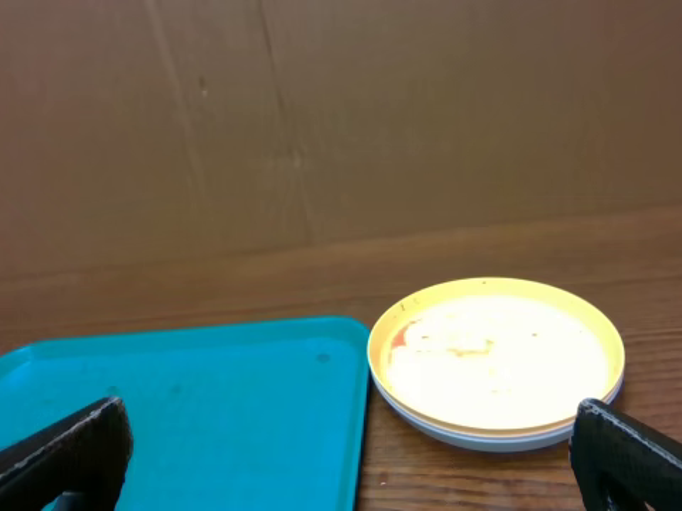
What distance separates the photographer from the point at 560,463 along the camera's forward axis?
28.0 centimetres

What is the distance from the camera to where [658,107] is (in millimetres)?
517

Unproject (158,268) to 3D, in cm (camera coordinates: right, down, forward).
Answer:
(-27.3, 2.0, 69.2)

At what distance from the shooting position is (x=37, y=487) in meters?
0.069

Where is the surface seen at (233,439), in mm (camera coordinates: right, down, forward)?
(-81, 139, 348)

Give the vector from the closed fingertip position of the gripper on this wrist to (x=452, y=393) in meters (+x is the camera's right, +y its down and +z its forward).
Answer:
(0.080, 0.067, 0.241)

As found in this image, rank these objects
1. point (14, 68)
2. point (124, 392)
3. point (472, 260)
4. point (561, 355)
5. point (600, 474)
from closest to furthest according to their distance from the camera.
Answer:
point (600, 474), point (561, 355), point (124, 392), point (472, 260), point (14, 68)

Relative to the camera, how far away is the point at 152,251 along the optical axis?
0.721 meters

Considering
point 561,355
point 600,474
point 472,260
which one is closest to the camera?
point 600,474

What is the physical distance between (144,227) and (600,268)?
2.020 feet

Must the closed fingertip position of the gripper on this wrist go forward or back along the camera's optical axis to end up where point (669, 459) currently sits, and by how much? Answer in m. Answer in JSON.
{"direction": "back", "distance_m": 0.029}

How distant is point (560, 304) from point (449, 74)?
0.306 meters

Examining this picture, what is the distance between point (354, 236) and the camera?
2.144 feet

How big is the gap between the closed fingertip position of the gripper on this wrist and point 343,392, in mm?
287

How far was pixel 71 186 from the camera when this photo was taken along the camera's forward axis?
0.694 meters

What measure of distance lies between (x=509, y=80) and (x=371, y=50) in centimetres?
16.6

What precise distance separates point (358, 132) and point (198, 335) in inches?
12.43

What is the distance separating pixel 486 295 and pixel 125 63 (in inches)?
21.13

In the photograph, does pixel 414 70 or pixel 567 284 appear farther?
pixel 414 70

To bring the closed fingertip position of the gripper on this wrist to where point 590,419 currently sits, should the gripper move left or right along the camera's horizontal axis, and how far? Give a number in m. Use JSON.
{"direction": "right", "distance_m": 0.047}

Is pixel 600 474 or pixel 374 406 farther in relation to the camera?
pixel 374 406

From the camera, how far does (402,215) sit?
62.8 centimetres

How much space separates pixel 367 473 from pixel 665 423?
194mm

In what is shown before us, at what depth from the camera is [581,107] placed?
1.744 ft

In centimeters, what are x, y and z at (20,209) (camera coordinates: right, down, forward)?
(-50.4, -7.3, 72.7)

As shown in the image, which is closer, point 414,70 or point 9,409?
point 9,409

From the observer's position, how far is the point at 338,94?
1.887 ft
